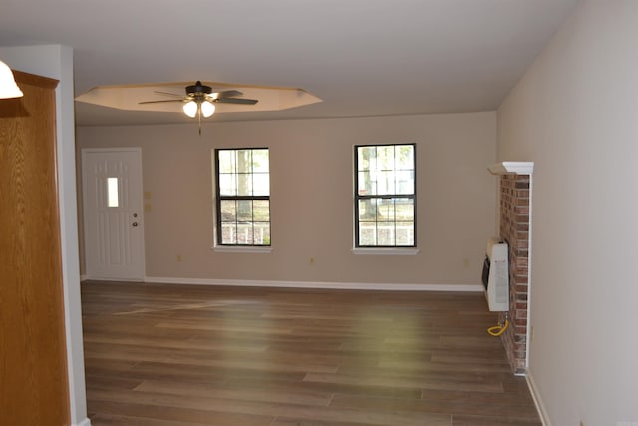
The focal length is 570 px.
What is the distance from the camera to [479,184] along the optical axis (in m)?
7.29

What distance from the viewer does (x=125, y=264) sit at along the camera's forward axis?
8.52 metres

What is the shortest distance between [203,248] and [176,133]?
66.7 inches

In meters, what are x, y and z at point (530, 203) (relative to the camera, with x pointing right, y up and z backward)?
(1.53, 0.07, -4.14)

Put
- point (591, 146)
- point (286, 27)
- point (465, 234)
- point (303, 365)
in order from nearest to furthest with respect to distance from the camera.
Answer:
point (591, 146)
point (286, 27)
point (303, 365)
point (465, 234)

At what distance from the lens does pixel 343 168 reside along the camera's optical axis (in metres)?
7.64

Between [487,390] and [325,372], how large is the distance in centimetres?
123

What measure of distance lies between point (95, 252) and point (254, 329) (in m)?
4.04

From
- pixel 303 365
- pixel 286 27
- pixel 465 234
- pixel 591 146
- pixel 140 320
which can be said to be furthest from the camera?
pixel 465 234

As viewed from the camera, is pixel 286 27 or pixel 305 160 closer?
pixel 286 27

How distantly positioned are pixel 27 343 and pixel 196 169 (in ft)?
16.9

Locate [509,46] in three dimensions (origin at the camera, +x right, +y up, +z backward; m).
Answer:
(1.19, 1.03, -3.54)

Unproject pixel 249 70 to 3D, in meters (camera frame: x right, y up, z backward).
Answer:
(-0.51, 1.05, -4.19)

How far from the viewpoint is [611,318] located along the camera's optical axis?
6.99 feet

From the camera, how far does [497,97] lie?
19.2 feet

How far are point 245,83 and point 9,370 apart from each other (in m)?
2.72

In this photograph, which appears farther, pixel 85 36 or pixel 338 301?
pixel 338 301

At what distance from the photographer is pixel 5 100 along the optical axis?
3002mm

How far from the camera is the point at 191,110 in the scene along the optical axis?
5.00m

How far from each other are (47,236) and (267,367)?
2083mm

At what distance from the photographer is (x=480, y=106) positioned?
6.57 meters

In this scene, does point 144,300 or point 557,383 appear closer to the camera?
point 557,383

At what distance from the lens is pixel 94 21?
9.53 ft
